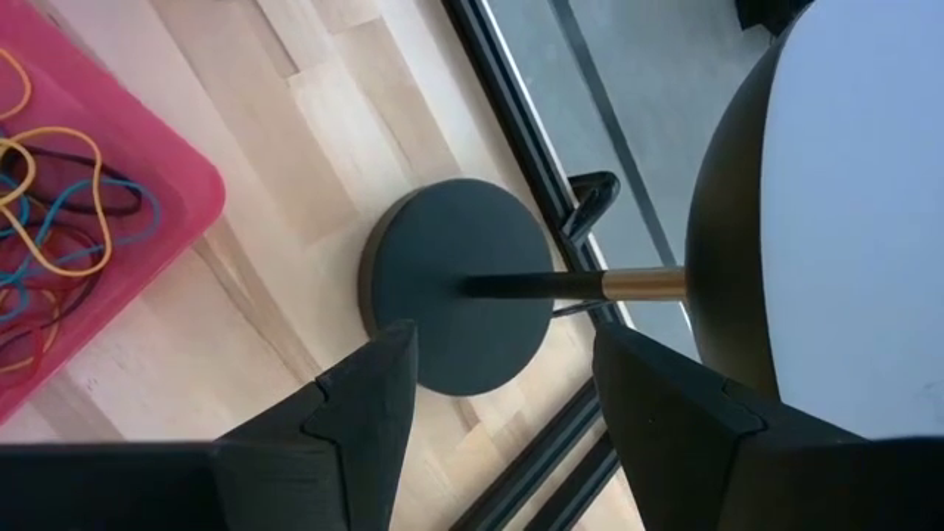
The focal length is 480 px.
The vertical component of the pink bin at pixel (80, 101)'s offset from the gripper axis, in the wrist image, is 4.9 centimeters up.
The forward offset of the pink bin from the gripper's fingertips along the gripper's pointing direction is 15.9 centimeters.
The sideways correction needed to align the end effector with the pink bin is 21.1 centimeters to the left.
